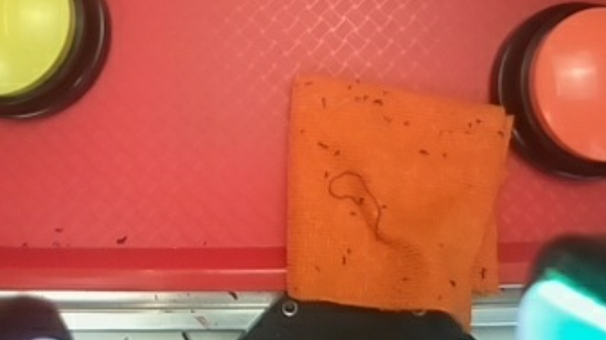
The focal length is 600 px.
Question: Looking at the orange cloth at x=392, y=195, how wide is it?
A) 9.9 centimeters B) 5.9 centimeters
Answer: A

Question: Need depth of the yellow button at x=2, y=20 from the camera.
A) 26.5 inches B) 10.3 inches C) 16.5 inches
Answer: B

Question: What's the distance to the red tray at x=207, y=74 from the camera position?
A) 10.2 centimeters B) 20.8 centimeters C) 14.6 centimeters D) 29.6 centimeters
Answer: D

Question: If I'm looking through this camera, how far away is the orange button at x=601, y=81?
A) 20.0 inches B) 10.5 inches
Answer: B

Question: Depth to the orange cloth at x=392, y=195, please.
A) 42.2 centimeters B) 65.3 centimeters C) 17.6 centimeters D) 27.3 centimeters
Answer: D

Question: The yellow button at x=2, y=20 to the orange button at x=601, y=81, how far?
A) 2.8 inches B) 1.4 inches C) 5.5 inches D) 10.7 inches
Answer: D

